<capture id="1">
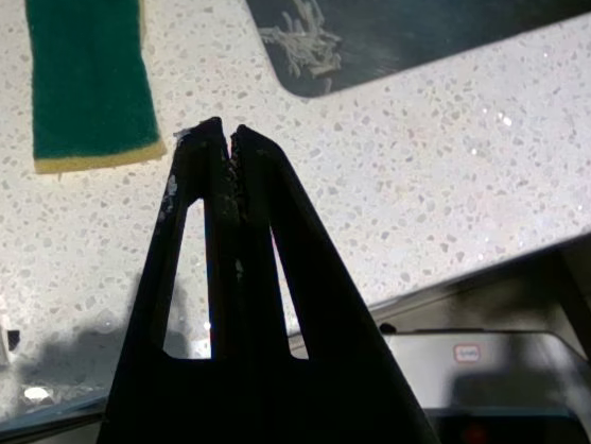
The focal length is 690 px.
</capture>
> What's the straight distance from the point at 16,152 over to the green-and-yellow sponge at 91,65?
2.2 inches.
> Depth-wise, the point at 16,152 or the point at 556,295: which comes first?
The point at 16,152.
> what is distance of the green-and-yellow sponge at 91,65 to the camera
12.4 inches.
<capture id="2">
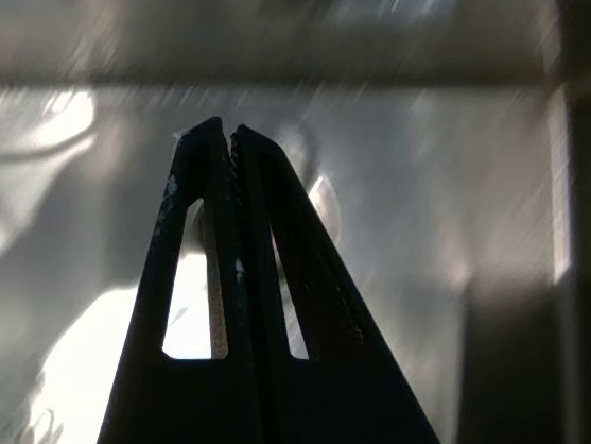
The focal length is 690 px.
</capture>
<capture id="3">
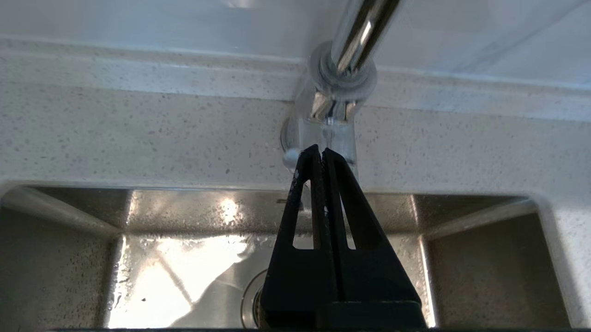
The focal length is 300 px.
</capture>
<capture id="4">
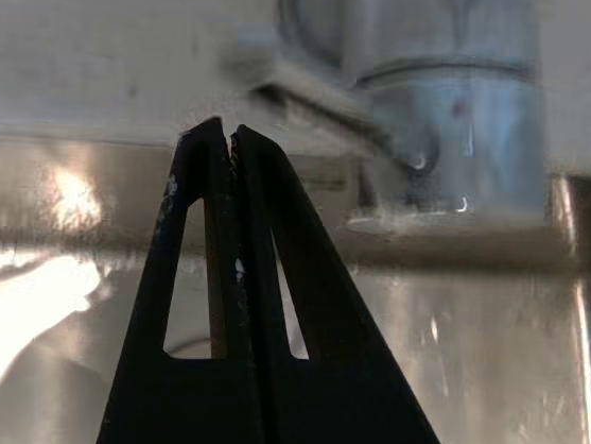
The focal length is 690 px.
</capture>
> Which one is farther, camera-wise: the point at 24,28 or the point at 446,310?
The point at 446,310.
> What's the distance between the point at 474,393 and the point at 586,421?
2.5 inches.
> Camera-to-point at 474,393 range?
17.6 inches.
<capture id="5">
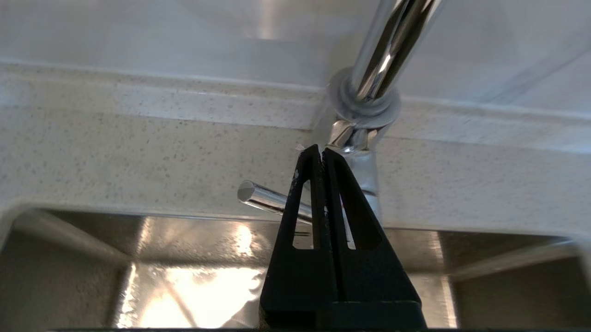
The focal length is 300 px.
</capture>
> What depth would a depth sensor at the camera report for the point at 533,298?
12.1 inches.
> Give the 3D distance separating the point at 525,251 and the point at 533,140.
5.6 inches.
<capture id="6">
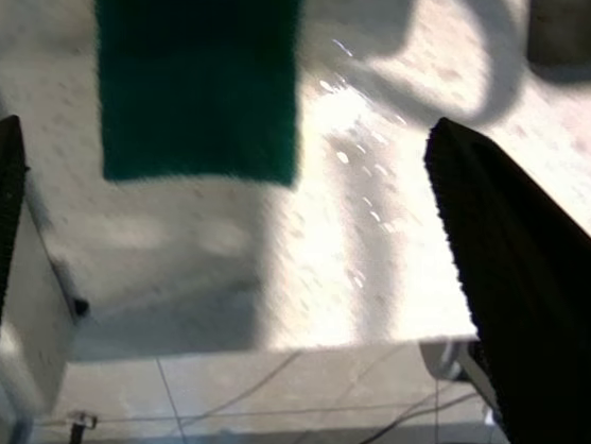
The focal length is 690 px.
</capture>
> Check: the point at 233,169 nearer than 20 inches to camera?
Yes.
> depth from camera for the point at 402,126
8.5 inches.
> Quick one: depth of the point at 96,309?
10.2 inches.
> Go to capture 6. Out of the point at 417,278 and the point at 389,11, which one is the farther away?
The point at 417,278.
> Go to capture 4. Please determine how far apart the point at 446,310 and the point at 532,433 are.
3.3 inches.
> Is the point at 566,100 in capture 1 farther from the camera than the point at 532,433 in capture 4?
No.
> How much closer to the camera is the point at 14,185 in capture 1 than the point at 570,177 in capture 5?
2.3 inches.
